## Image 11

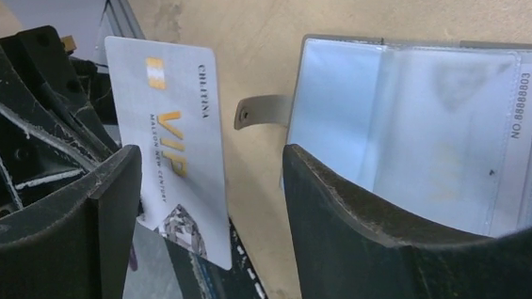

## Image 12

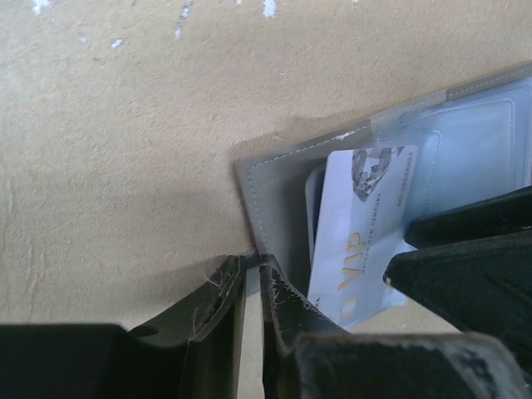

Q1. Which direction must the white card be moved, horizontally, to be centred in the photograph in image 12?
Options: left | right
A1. left

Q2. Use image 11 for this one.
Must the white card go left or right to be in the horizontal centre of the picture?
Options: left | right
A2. right

